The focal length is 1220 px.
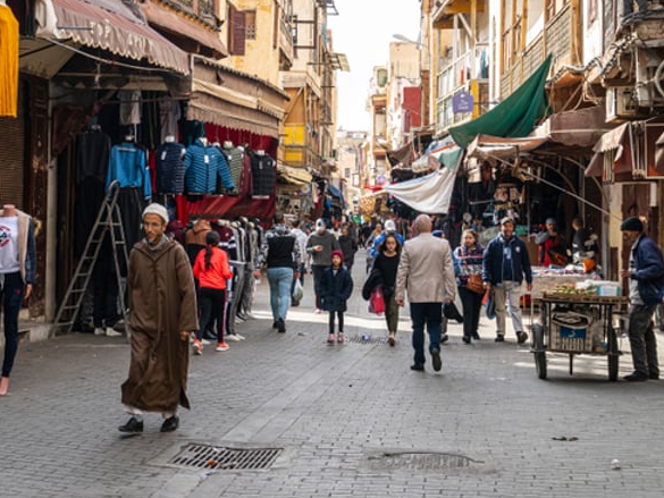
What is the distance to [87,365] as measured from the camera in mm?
13877

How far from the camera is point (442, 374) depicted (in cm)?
1412

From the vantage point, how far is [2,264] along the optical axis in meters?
11.3

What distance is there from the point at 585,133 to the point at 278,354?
6.99 m

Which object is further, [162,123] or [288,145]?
[288,145]

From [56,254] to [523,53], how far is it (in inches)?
544

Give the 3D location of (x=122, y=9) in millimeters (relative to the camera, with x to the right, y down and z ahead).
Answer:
(-2744, -3139, 15722)

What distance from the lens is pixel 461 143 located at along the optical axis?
71.8 feet

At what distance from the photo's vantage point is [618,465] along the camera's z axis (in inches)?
345

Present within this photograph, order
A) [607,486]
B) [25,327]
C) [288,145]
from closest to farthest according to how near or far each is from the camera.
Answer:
[607,486], [25,327], [288,145]

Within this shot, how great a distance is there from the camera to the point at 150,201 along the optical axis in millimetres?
18334

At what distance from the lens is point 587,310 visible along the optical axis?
43.4 ft

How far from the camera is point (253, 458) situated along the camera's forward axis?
8857 mm

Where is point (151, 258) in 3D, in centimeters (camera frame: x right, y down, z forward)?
(-145, 8, 974)

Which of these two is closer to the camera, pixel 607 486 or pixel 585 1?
pixel 607 486

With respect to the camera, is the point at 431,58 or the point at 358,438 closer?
the point at 358,438

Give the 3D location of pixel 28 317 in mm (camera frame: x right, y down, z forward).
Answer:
(-4240, 964, 16888)

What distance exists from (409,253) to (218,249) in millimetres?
3051

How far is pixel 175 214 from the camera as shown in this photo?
19.6 metres

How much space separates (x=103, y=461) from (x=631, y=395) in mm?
6067

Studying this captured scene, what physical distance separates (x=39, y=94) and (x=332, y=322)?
209 inches

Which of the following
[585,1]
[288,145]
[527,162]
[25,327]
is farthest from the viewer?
[288,145]

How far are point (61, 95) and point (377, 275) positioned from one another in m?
5.12
